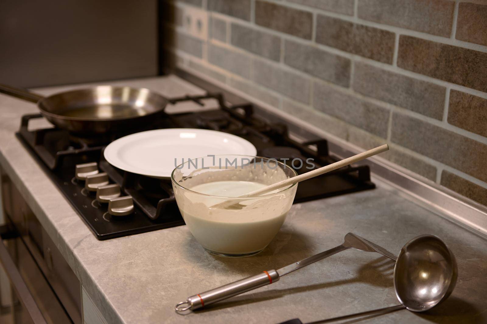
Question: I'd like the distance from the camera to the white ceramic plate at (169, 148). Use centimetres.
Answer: About 135.8 cm.

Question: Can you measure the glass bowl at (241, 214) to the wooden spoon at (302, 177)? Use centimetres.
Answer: About 9.2 cm apart.

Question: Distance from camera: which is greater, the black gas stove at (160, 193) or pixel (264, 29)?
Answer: Pixel (264, 29), by depth.

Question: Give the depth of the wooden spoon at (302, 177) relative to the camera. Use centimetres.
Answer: 103.0 cm or so.

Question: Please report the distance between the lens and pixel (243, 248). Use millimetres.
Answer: Its depth is about 1044 mm.

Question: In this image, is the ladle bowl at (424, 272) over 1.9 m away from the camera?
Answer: nope

